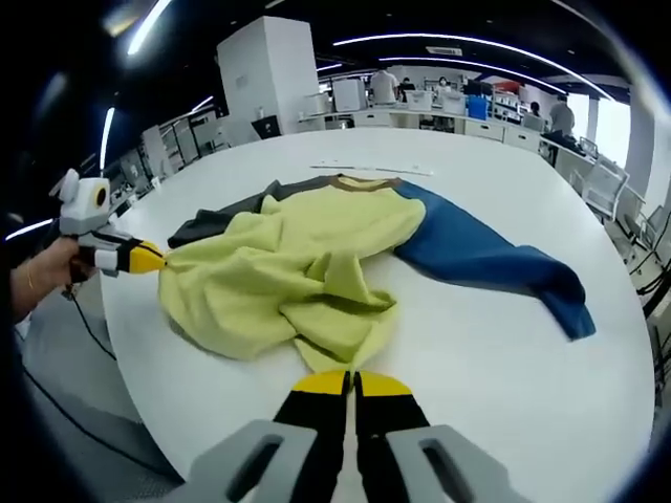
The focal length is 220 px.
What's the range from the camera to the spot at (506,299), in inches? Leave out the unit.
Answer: 6.9
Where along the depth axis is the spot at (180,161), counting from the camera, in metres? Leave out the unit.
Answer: 4.322
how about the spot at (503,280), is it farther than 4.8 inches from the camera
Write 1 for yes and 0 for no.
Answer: 1
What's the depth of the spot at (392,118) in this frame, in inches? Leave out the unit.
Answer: 76.4
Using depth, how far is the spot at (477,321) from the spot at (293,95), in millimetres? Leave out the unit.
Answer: 3258
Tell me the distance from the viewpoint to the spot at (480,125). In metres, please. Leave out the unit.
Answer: 1.478
